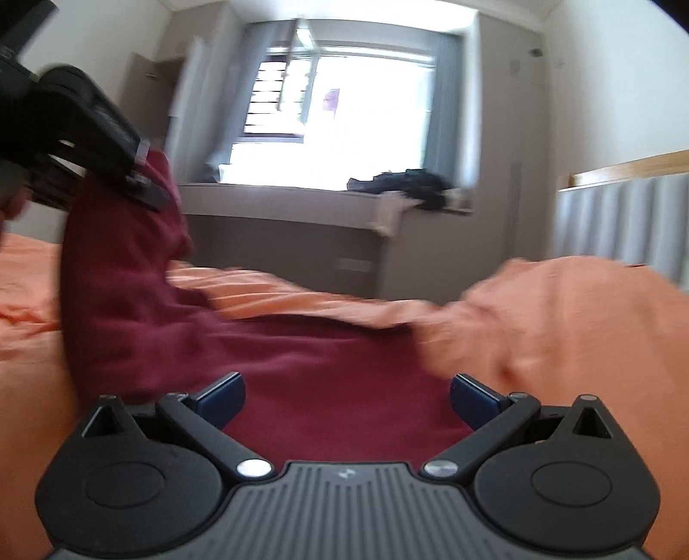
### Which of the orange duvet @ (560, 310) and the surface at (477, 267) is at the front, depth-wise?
The orange duvet @ (560, 310).

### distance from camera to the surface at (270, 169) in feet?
7.7 feet.

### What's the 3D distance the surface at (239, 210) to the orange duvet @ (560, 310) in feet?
5.8 feet.

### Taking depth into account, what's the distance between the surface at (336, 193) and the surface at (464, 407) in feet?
5.8 feet.

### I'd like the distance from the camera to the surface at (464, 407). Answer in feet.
0.4 feet.

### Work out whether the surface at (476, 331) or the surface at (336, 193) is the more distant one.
The surface at (336, 193).

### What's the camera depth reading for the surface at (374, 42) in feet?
6.6 feet.

